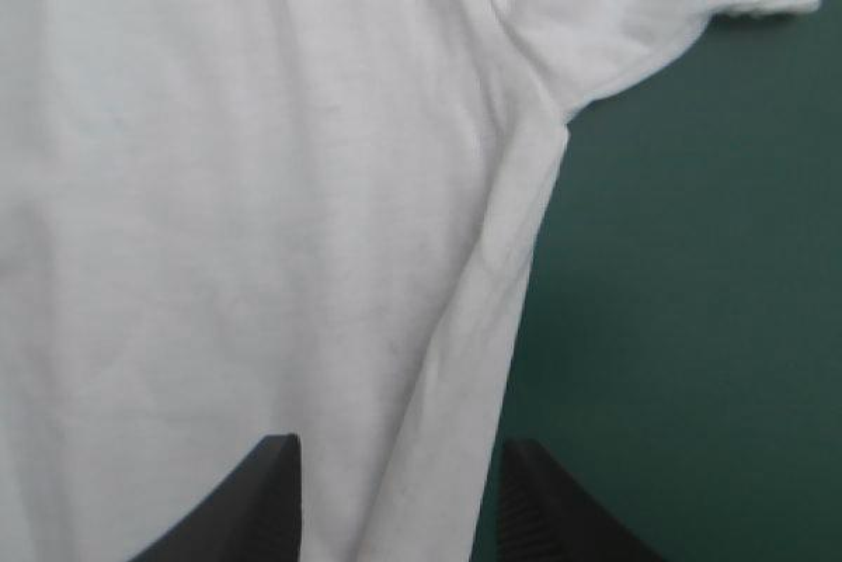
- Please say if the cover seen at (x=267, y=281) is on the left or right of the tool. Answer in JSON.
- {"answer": "left"}
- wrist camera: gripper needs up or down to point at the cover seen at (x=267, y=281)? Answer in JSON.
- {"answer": "up"}
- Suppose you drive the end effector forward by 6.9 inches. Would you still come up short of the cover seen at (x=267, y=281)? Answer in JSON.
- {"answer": false}
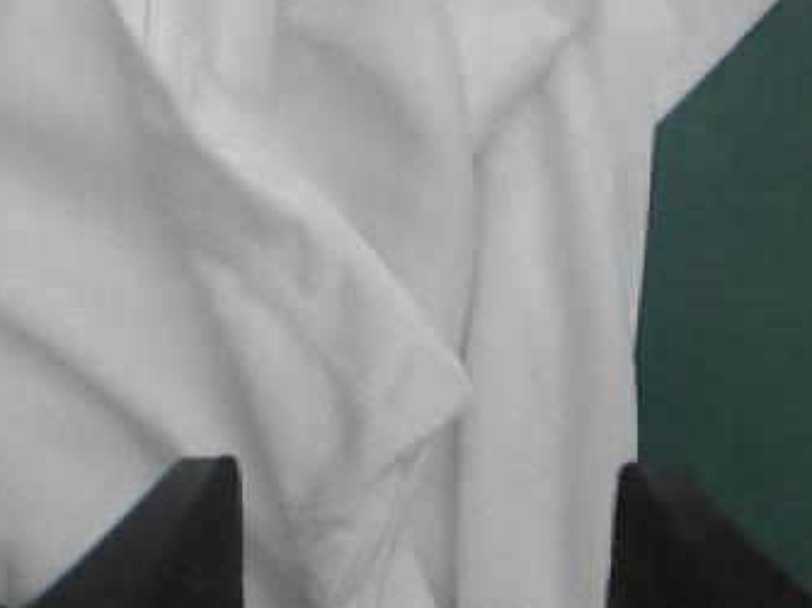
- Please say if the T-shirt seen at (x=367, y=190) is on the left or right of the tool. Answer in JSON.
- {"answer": "left"}
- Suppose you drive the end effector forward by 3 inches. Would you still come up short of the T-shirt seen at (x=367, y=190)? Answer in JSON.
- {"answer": true}
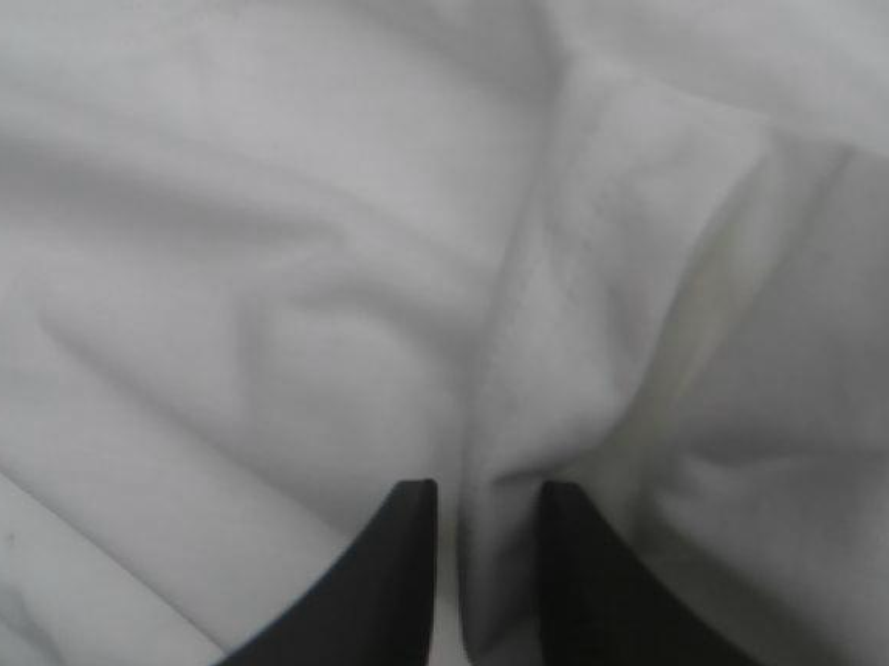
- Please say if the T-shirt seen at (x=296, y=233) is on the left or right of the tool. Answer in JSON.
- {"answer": "left"}
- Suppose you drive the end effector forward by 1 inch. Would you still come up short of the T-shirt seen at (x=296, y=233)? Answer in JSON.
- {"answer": true}
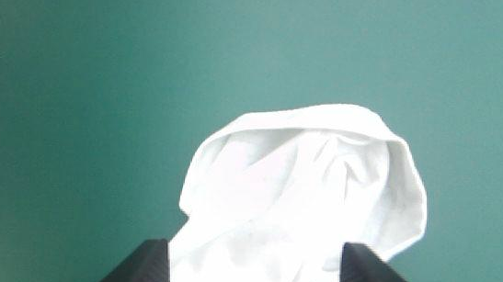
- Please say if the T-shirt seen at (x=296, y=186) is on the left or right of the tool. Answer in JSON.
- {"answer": "right"}
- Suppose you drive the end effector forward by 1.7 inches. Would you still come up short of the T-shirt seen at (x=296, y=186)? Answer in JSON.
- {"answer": true}
